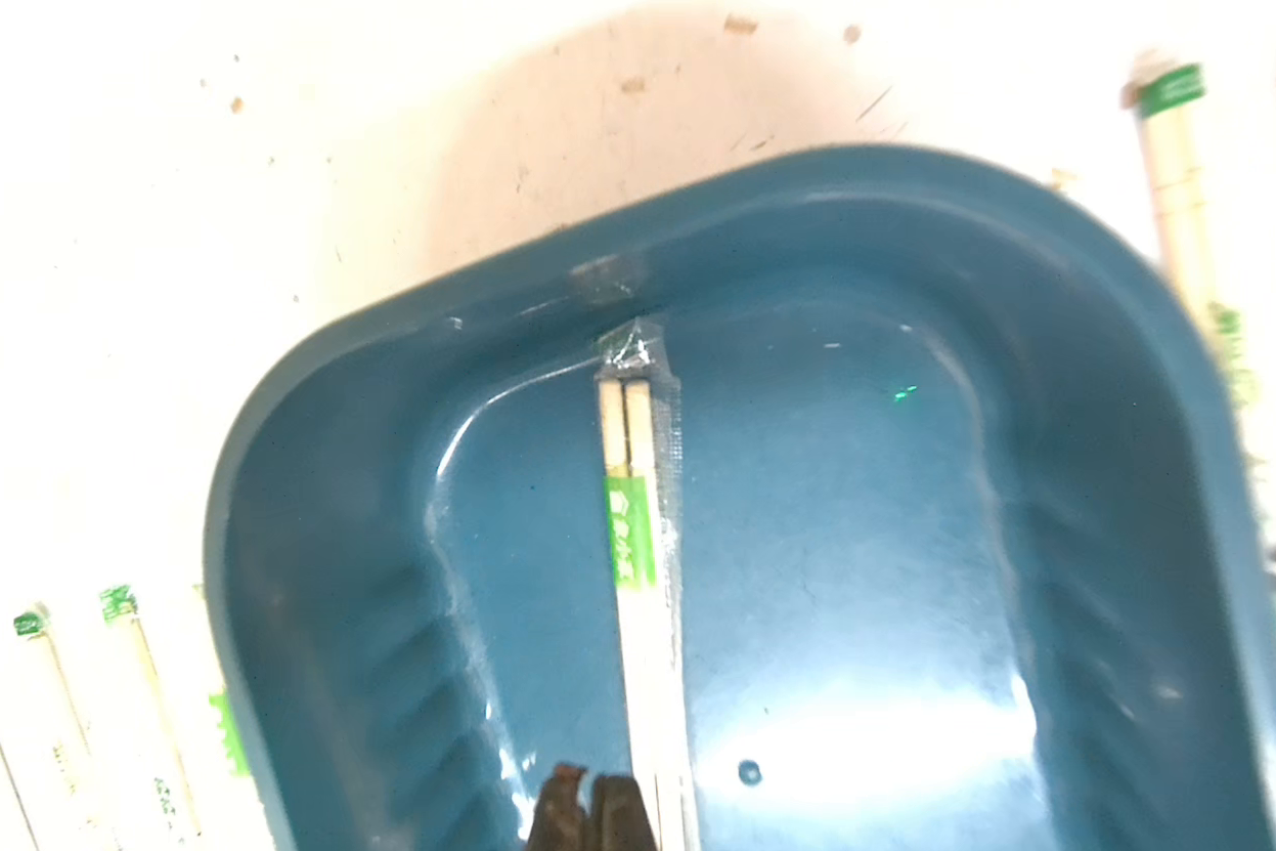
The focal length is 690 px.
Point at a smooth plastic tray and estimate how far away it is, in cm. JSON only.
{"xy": [1019, 846], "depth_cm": 15.7}
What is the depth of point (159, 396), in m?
0.21
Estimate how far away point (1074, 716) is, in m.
0.14
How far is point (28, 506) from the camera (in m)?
0.23
